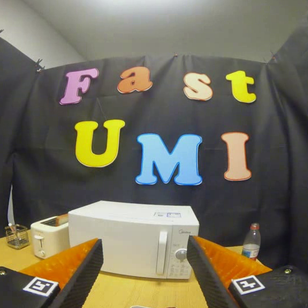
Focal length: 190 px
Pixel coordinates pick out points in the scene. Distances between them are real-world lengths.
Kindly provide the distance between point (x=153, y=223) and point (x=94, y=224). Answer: About 0.173 metres.
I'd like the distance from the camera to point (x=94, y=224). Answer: I'd estimate 0.491 metres.
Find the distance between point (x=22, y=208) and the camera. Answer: The camera is 0.953 metres from point (x=22, y=208).
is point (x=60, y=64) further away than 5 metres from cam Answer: nope
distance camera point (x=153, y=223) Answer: The camera is 0.472 metres from point (x=153, y=223).
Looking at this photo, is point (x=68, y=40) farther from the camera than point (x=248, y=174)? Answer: yep
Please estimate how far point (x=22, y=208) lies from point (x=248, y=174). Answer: I get 1.372 metres.
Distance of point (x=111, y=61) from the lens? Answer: Approximately 1.204 metres.
